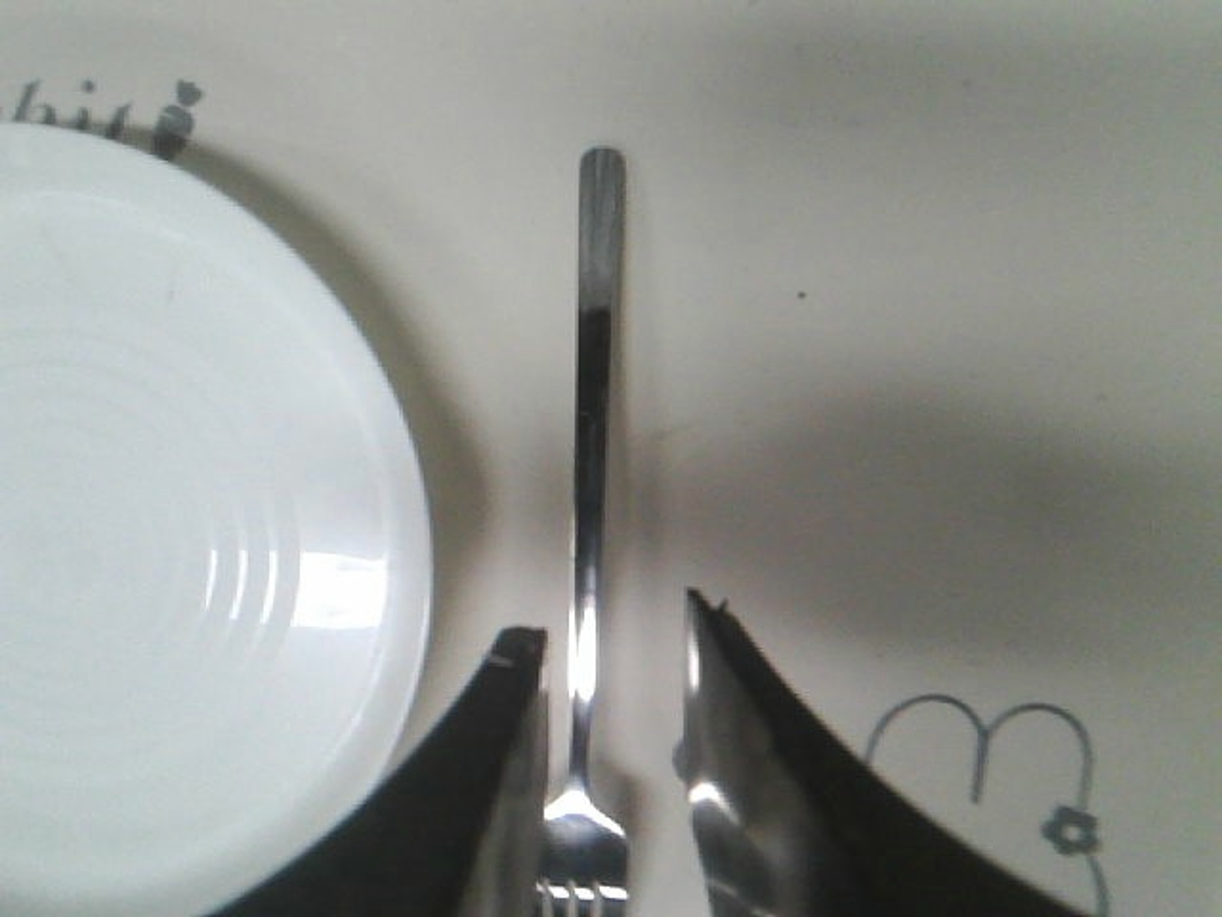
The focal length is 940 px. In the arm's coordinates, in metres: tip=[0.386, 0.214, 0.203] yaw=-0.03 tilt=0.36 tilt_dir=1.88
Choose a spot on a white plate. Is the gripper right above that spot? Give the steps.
White plate: at (214, 516)
Where the gripper would land: (677, 574)
Error right in the picture ≈ -0.101 m
Error up in the picture ≈ 0.015 m
Picture right, in the arm's axes = (cos(yaw), sin(yaw)) = (cos(-0.03), sin(-0.03)) = (1.000, -0.030)
Picture up, in the arm's axes = (-sin(yaw), cos(yaw)) = (0.030, 1.000)
Move = error right × picture right + error up × picture up = -0.101 × (1.000, -0.030) + 0.015 × (0.030, 1.000) = (-0.101, 0.018) m
Goal = tip + move = (0.386, 0.214) + (-0.101, 0.018) = (0.285, 0.232) m
Length of the move = √((-0.101)² + 0.018²) = 0.103 m
Lined up (within 0.02 m)? 0.103 ≥ 0.02, so no
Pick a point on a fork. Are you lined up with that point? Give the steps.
Fork: at (583, 864)
Where the gripper would land: (677, 574)
Error right in the picture ≈ -0.020 m
Error up in the picture ≈ -0.059 m
Picture right, in the arm's axes = (cos(yaw), sin(yaw)) = (cos(-0.03), sin(-0.03)) = (1.000, -0.030)
Picture up, in the arm's axes = (-sin(yaw), cos(yaw)) = (0.030, 1.000)
Move = error right × picture right + error up × picture up = -0.020 × (1.000, -0.030) + (-0.059) × (0.030, 1.000) = (-0.022, -0.058) m
Goal = tip + move = (0.386, 0.214) + (-0.022, -0.058) = (0.364, 0.156) m
Length of the move = √((-0.022)² + (-0.058)²) = 0.062 m
Lined up (within 0.02 m)? 0.062 ≥ 0.02, so no
